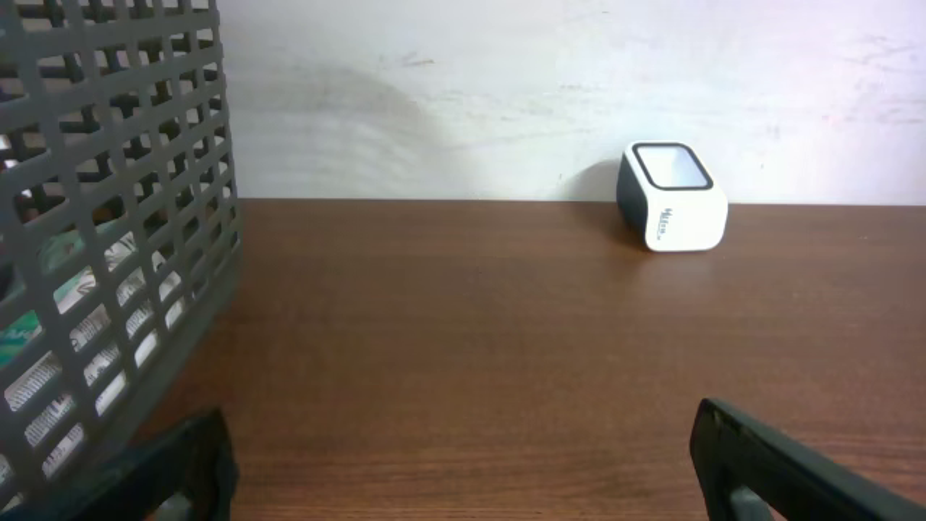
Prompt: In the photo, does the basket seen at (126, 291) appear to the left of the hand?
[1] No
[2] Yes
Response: [2]

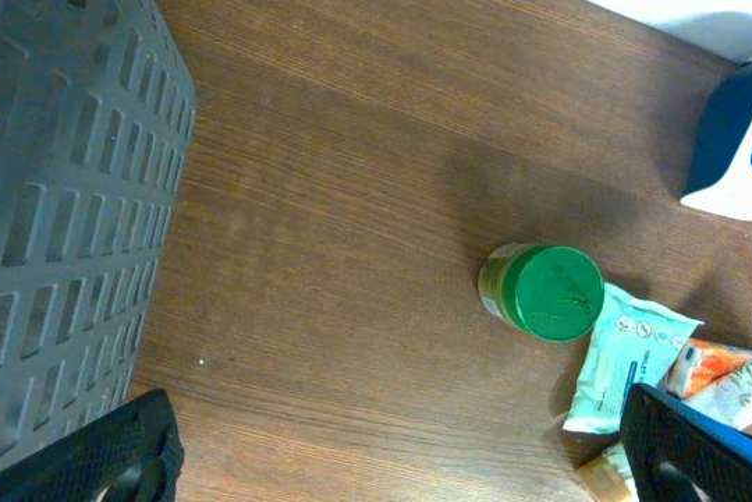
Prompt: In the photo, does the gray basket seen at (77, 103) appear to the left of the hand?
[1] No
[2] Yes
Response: [2]

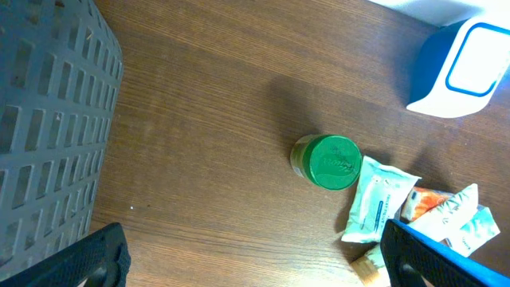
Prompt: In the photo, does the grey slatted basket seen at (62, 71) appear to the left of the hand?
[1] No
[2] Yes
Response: [2]

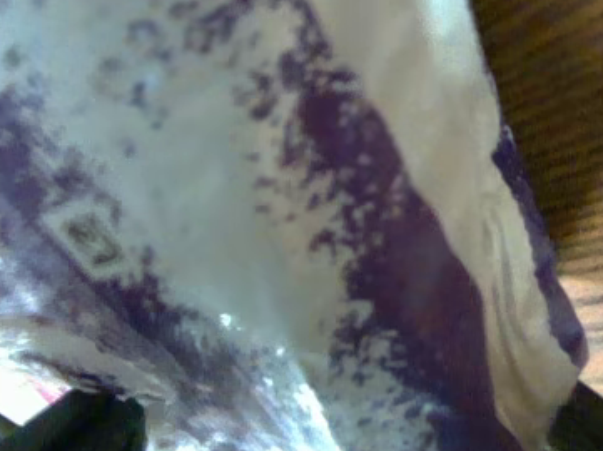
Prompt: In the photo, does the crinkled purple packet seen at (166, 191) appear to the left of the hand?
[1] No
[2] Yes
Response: [2]

